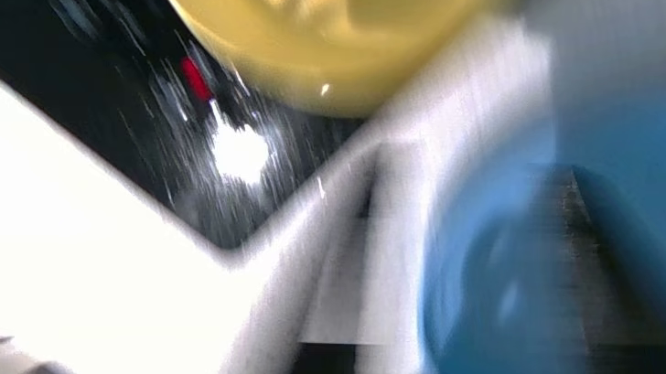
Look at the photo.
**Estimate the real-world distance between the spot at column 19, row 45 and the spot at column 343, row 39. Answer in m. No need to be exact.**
approximately 0.13 m

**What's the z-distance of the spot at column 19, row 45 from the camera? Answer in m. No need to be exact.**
approximately 0.25 m

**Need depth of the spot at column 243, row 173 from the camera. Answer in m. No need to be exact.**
approximately 0.27 m

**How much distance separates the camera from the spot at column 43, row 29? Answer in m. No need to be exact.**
approximately 0.25 m

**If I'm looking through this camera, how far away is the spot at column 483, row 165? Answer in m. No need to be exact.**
approximately 0.27 m

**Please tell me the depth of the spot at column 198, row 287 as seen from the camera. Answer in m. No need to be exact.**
approximately 0.29 m

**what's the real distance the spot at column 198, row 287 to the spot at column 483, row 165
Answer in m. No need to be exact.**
approximately 0.15 m

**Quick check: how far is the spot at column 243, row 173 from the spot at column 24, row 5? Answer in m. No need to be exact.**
approximately 0.10 m

